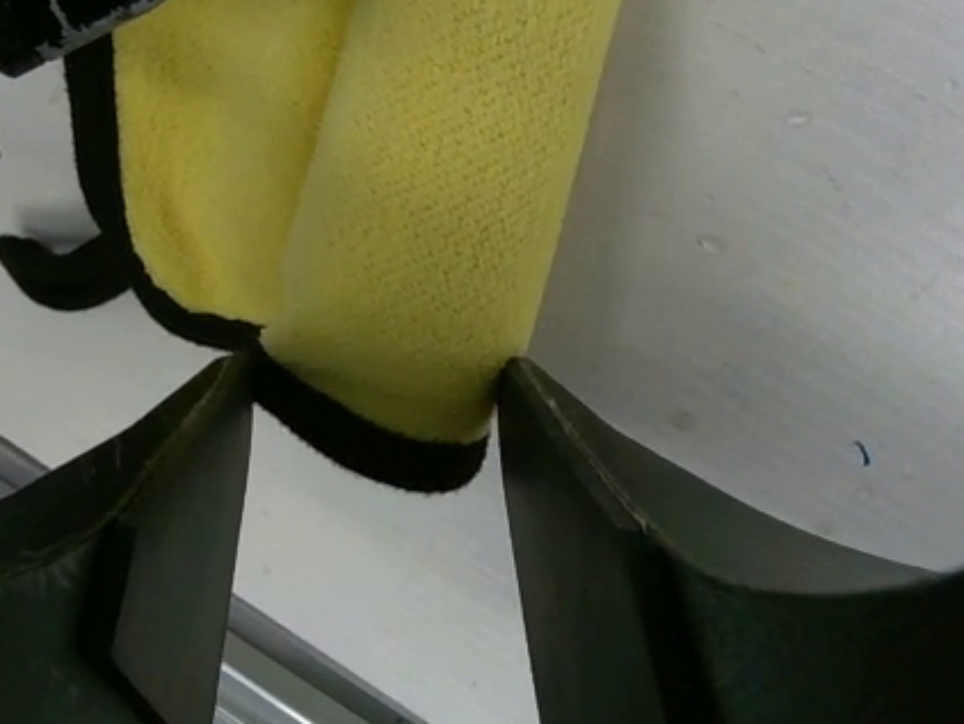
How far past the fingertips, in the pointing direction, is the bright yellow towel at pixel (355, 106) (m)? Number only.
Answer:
0.025
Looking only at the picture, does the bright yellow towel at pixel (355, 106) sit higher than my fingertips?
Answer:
yes
